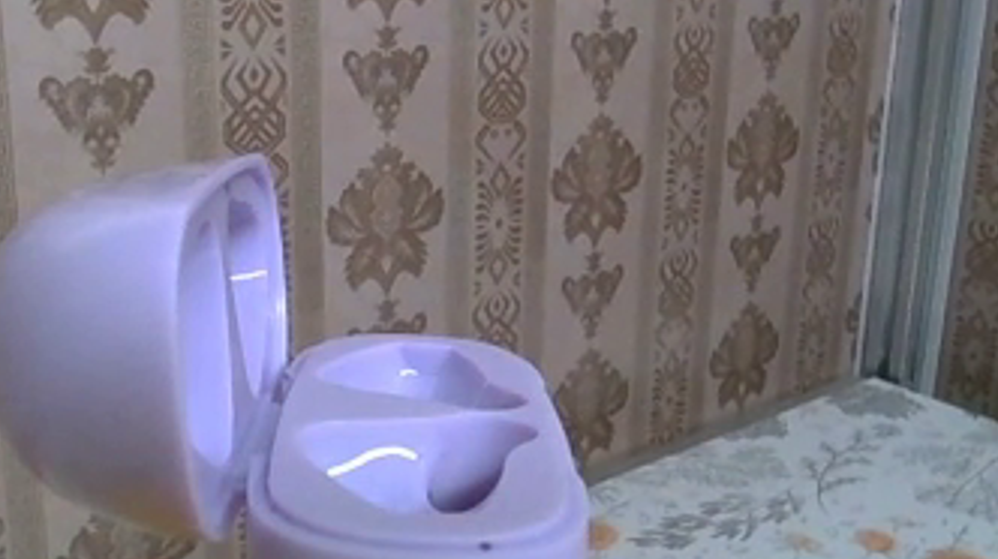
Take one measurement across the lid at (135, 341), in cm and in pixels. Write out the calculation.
Actual span ≈ 2.1 cm
Edge pixels: (125, 180), (147, 525)
Apparent span = √((147 − 125)² + (525 − 180)²) = 346 px
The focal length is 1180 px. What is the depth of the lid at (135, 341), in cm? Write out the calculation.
Depth = focal length × actual span ÷ apparent span = 1180 × 2.1 ÷ 346 = 7.2 cm
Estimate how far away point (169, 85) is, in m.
0.492
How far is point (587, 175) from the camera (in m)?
0.642
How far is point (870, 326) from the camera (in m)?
0.828
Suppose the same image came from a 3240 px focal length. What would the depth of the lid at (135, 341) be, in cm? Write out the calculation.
Depth = focal length × actual span ÷ apparent span = 3240 × 2.1 ÷ 346 = 19.7 cm
